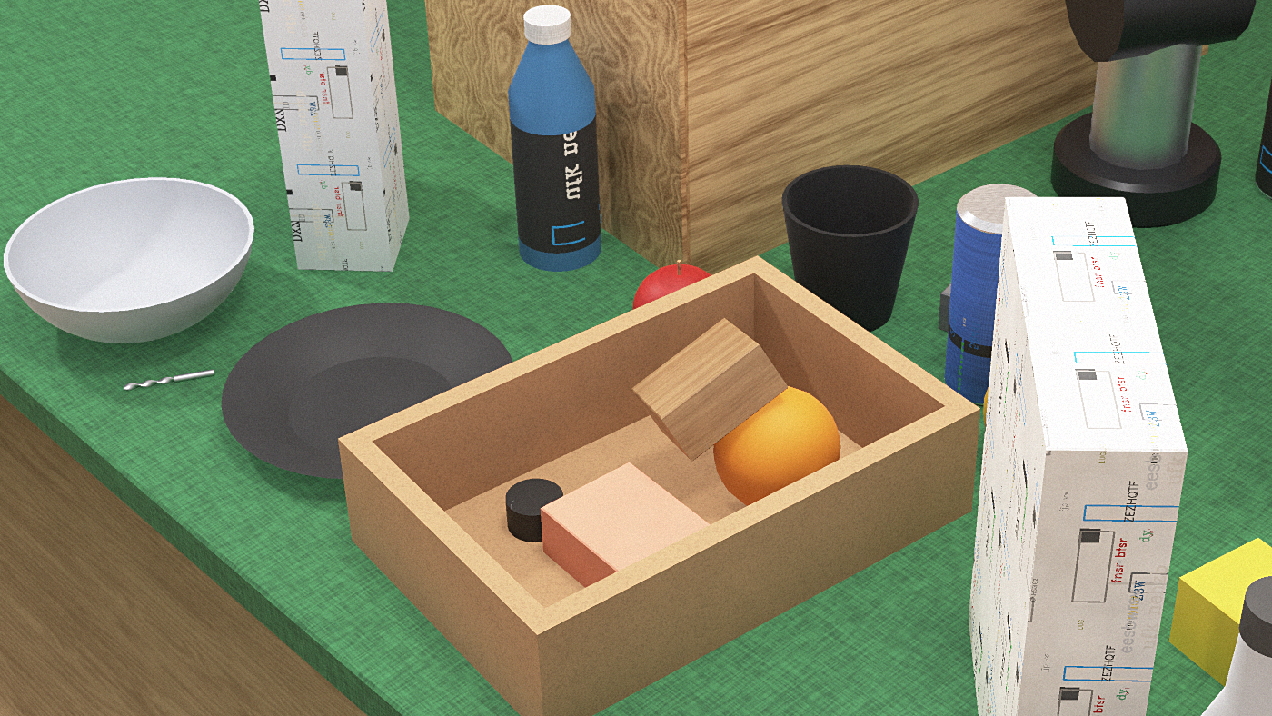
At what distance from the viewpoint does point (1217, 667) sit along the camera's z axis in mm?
1112

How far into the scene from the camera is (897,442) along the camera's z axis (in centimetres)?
116.9

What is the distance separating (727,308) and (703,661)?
0.844ft

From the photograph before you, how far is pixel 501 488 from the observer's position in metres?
1.259

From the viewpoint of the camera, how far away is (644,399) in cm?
120.6

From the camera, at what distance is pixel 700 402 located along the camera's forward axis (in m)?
1.177

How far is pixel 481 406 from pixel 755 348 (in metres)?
0.164

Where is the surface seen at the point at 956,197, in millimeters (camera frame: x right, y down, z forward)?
(229, -115, 1514)

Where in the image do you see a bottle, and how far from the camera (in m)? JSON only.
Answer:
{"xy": [554, 148], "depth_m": 1.394}

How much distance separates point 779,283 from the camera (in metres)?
1.298

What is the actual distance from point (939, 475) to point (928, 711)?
0.151 meters

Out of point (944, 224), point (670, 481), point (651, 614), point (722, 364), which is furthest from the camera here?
point (944, 224)

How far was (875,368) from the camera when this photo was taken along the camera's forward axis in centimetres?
123.7

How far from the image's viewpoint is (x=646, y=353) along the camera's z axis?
1.284 meters

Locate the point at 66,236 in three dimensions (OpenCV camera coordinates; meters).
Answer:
(-0.388, -0.083, 1.444)

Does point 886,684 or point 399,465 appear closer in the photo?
point 886,684

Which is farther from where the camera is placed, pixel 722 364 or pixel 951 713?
pixel 722 364

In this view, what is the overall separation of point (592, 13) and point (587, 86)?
5.0 cm
